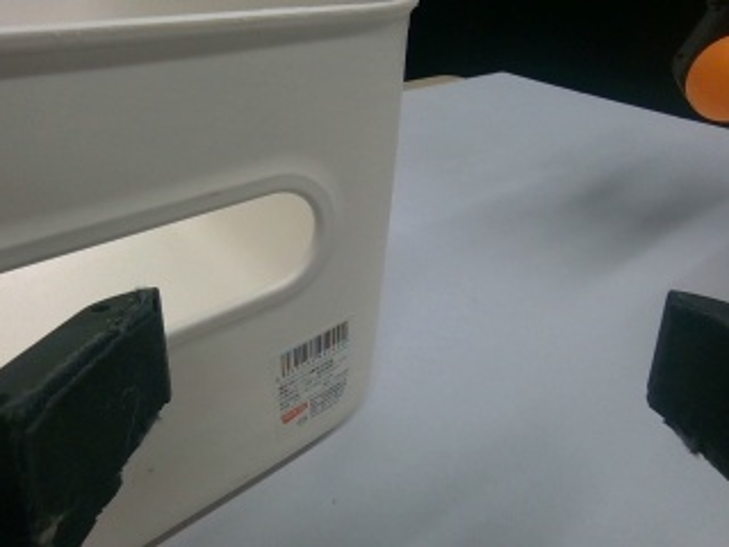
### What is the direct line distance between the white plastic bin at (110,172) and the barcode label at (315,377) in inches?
Approximately 4.1 inches

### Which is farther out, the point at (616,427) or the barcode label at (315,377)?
The point at (616,427)

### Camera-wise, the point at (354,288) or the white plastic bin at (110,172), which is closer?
The white plastic bin at (110,172)

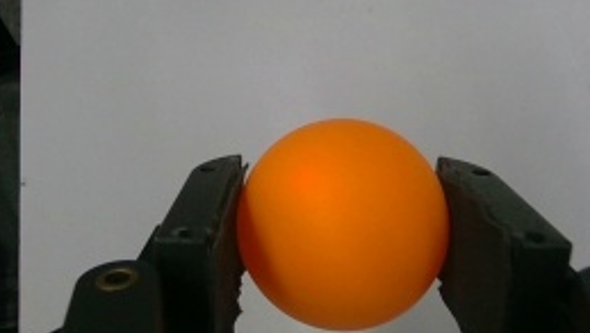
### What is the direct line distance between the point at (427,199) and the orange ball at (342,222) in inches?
Approximately 0.7 inches

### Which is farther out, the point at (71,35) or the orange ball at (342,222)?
The point at (71,35)

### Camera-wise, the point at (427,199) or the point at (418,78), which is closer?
The point at (427,199)

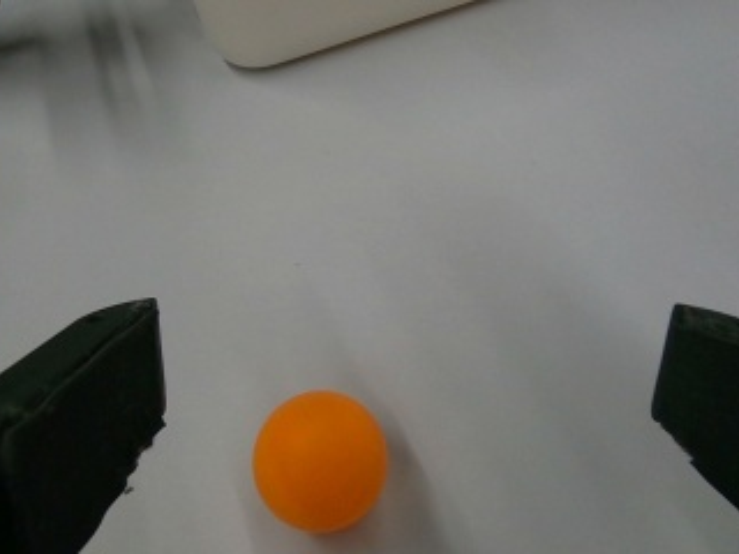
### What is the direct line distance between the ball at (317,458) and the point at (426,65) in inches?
Approximately 9.7 inches

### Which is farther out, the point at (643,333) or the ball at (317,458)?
The point at (643,333)

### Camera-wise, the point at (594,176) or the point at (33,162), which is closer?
The point at (594,176)

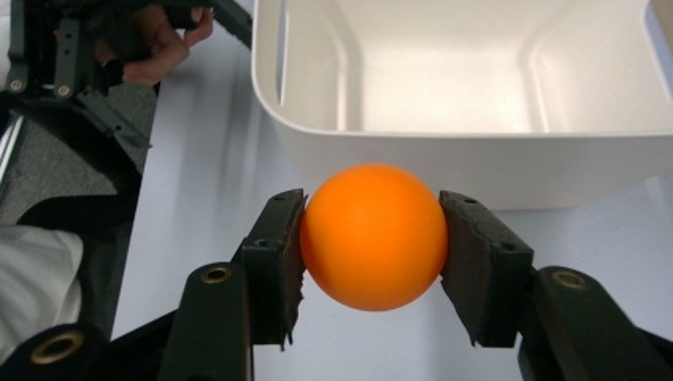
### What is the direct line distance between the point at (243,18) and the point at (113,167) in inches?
Approximately 15.5 inches

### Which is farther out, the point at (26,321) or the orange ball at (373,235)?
The point at (26,321)

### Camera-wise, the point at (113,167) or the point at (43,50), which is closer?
The point at (43,50)

